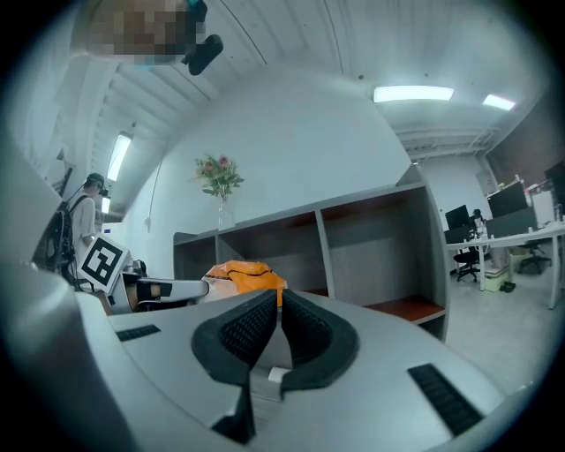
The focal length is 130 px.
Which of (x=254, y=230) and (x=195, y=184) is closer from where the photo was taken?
(x=254, y=230)

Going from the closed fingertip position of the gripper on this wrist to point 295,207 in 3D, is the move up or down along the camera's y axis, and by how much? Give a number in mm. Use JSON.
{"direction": "up", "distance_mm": 113}

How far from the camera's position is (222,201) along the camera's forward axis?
1.590ft

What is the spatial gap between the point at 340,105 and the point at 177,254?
1.001 m

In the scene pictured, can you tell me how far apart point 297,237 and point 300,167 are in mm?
265

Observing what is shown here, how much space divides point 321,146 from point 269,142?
0.813 ft

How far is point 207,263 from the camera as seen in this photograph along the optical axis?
56.4 cm

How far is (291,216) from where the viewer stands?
12.50 inches

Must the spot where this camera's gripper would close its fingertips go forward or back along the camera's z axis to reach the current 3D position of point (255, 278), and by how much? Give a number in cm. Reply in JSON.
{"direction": "forward", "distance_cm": 8.9}

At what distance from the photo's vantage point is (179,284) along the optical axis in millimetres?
157

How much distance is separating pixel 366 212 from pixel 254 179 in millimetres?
447

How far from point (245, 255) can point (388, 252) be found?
474 mm

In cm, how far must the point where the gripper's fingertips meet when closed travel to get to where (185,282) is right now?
15.5

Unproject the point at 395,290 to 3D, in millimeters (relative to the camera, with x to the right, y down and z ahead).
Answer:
(316, 186, 290)

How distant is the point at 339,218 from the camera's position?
368mm

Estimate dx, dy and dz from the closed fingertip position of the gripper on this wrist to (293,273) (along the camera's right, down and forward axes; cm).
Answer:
(4.0, 10.2, 30.9)

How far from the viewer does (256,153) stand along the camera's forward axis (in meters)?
0.581

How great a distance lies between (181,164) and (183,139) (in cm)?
43.3

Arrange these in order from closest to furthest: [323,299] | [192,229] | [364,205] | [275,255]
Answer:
1. [323,299]
2. [364,205]
3. [275,255]
4. [192,229]

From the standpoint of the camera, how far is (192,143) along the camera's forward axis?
3.032 ft

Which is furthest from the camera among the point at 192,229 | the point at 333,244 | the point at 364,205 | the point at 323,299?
the point at 192,229

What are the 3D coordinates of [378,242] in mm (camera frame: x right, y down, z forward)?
(270, 49, 332)

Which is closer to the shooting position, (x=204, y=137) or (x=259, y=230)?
(x=259, y=230)

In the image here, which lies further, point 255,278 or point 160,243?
point 160,243

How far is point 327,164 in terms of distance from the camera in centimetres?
43.9

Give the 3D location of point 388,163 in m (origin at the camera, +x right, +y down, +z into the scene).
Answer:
(0.353, -0.205, 0.355)

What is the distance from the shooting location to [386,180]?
0.354 metres
